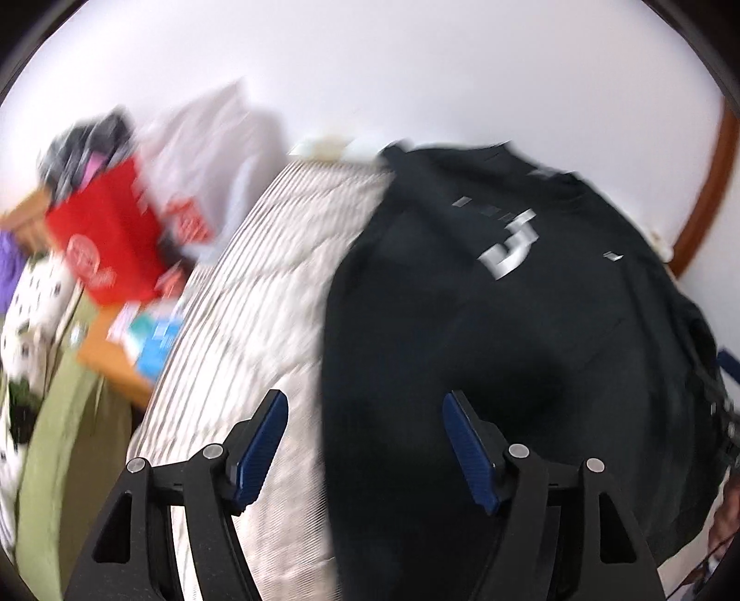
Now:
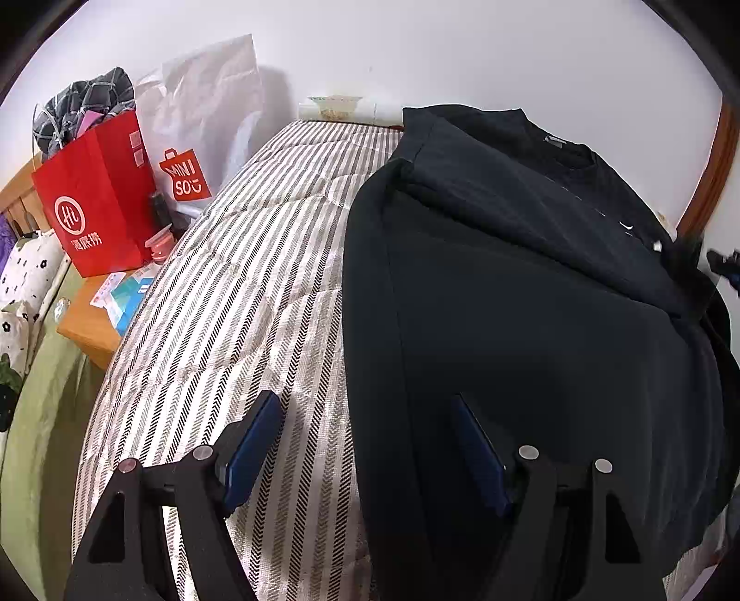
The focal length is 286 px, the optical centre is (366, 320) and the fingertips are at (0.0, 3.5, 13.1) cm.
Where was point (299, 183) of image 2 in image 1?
[290, 249]
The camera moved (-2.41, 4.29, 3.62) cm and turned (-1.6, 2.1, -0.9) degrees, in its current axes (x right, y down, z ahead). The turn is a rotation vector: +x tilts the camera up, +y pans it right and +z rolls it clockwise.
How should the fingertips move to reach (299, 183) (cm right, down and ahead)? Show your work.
In image 1: (290, 249)
Lens distortion: too large to triangulate
Depth ≈ 23.0 cm
Right of the camera ≈ -6.0 cm
Down from the camera ≈ -12.3 cm
From the fingertips = (right, down, depth) − fingertips = (-6.0, -12.3, 23.0) − (0.0, 3.5, 13.1) = (-6.0, -15.8, 9.9) cm
Would closing now pinch that exact spot? no
